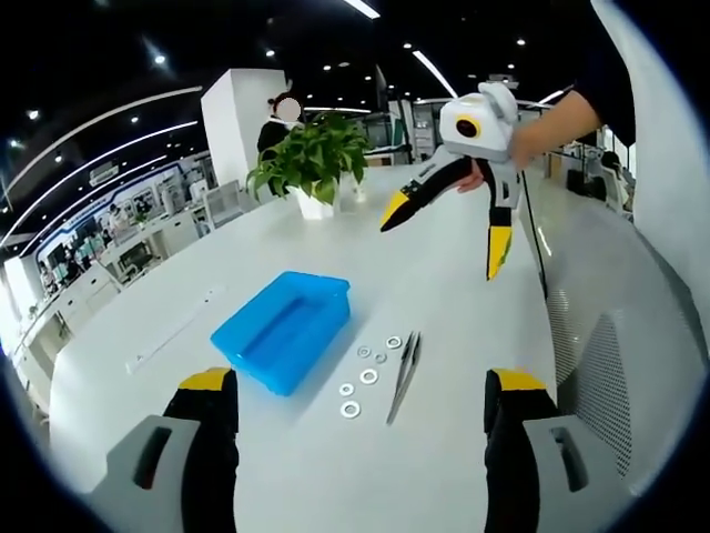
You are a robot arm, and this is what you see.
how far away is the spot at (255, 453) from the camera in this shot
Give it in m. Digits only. 0.16
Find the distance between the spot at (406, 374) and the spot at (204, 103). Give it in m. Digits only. 4.19
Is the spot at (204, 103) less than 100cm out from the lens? No.
